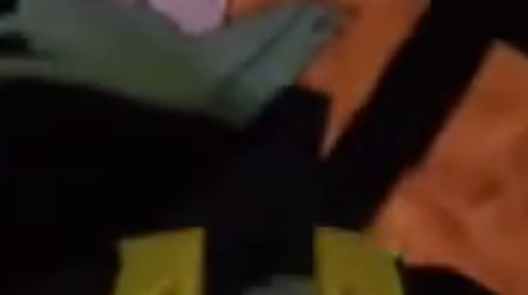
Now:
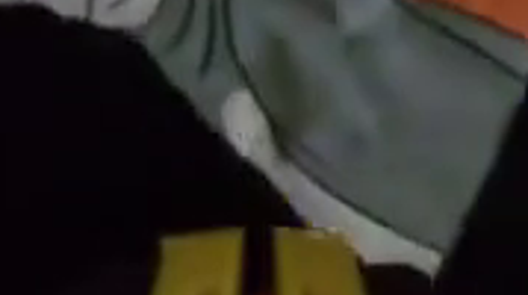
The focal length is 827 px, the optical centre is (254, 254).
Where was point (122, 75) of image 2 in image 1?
out of view
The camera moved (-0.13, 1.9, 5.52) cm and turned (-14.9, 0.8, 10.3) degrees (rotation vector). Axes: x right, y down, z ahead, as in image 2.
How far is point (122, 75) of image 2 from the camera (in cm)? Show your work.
Same point in image 1: out of view, so can't triangulate
Depth by eye ≈ 23.2 cm
